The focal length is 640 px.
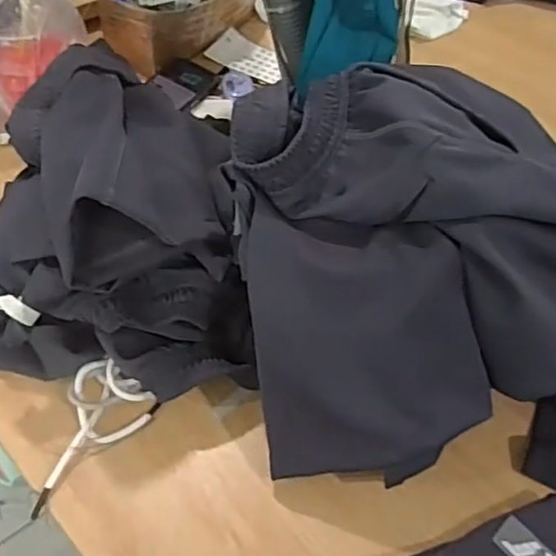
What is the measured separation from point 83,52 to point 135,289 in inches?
9.71

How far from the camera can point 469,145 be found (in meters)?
0.460

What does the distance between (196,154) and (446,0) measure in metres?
0.647

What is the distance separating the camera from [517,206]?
0.458 m

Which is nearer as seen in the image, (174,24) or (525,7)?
(174,24)

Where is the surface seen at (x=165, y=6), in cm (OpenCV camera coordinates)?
(-14.8, -35.8, 81.0)

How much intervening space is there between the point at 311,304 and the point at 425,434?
0.124 metres

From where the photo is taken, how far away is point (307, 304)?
47.3 centimetres

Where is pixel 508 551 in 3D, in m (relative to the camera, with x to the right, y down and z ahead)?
(0.168, 0.198, 0.488)

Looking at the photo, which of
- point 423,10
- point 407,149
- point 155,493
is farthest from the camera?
point 423,10

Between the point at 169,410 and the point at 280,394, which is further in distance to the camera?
the point at 169,410

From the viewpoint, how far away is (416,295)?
45.6 cm

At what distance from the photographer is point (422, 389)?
46.3 cm

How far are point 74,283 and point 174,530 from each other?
0.202m

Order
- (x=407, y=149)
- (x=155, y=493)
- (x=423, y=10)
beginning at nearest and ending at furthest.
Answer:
(x=407, y=149) < (x=155, y=493) < (x=423, y=10)

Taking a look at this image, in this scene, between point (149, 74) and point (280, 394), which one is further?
point (149, 74)

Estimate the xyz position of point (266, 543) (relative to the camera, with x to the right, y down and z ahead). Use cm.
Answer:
(-0.9, 19.8, 50.1)

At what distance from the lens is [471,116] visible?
0.476m

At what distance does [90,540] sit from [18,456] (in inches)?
3.71

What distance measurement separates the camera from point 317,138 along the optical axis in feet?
1.565

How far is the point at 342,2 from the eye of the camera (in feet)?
1.927

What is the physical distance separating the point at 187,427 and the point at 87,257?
172mm

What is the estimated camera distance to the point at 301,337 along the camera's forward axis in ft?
1.564
